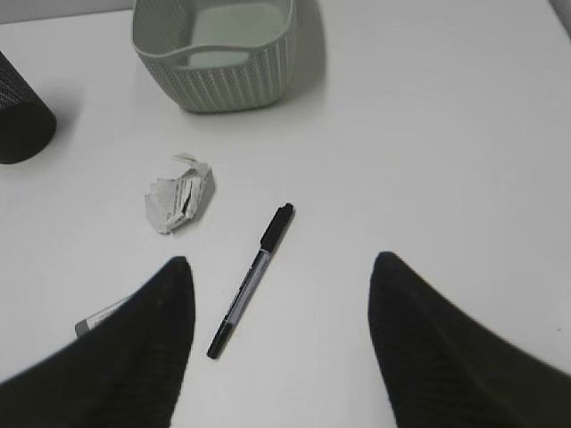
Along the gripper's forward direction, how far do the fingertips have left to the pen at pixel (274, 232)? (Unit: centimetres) Approximately 21.8 cm.
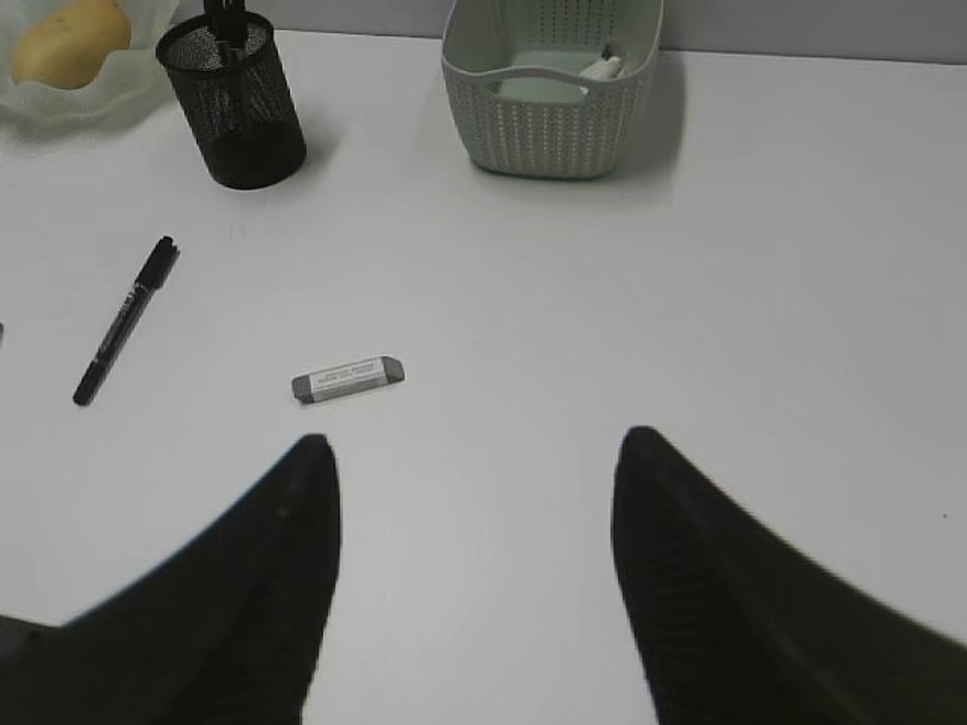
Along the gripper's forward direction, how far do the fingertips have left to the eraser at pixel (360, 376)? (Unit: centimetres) Approximately 28.6 cm.
